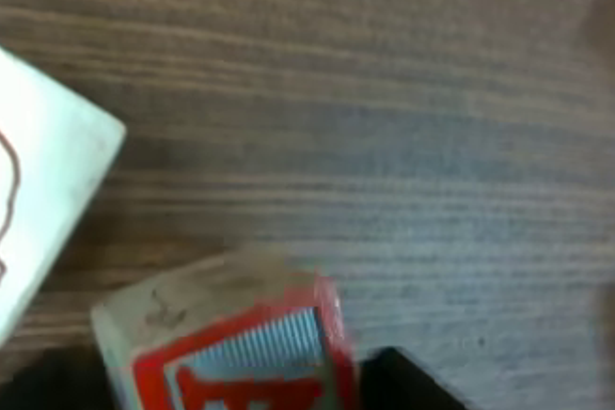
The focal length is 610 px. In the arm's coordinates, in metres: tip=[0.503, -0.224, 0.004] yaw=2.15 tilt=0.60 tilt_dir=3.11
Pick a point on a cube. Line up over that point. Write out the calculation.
Cube: pixel (243, 373)
Spot straight below the gripper: (218, 380)
Gap right in the picture: about -0.005 m, after correcting for the viewing angle (in raw pixels, the point is right of the landing spot)
Gap up in the picture: about 0.008 m
Picture right, in the arm's axes = (cos(yaw), sin(yaw)) = (cos(2.15), sin(2.15)) = (-0.547, 0.837)
Picture up, in the arm's axes = (-sin(yaw), cos(yaw)) = (-0.837, -0.547)
Move = gap right * picture right + gap up * picture up = -0.005 * (-0.547, 0.837) + 0.008 * (-0.837, -0.547) = (-0.004, -0.009) m
Target = tip + move = (0.503, -0.224) + (-0.004, -0.009) = (0.499, -0.233) m
Distance to move = sqrt((-0.004)^2 + (-0.009)^2) = 0.010 m
Already lined up (within 0.02 m)? 0.010 < 0.02, so yes
